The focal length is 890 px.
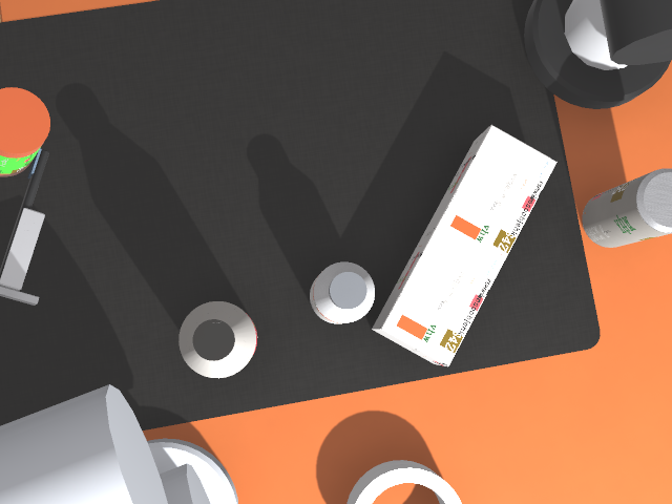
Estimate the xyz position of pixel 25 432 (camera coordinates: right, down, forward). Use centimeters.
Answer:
(-15.3, 8.9, 44.0)

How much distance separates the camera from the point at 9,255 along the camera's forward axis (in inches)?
27.25

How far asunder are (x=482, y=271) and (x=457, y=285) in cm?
2.5

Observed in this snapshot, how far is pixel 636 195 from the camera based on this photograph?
2.377 ft

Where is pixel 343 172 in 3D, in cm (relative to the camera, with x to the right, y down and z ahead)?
(0.7, -7.4, 83.9)

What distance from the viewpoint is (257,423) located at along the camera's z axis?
2.665ft

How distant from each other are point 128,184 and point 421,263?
279 millimetres

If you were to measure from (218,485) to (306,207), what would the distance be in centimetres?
26.2

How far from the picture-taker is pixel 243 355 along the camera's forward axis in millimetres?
685

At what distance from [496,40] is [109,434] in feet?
1.922

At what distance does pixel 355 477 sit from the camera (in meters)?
0.815

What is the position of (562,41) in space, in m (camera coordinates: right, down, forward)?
(0.210, -0.196, 0.831)

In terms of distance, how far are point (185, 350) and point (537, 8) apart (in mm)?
453

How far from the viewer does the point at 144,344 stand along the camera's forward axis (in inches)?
31.90

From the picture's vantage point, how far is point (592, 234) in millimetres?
835

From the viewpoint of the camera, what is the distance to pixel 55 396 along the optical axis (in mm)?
800

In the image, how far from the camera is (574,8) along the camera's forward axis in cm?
80.6

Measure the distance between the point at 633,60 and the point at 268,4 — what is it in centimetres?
33.8
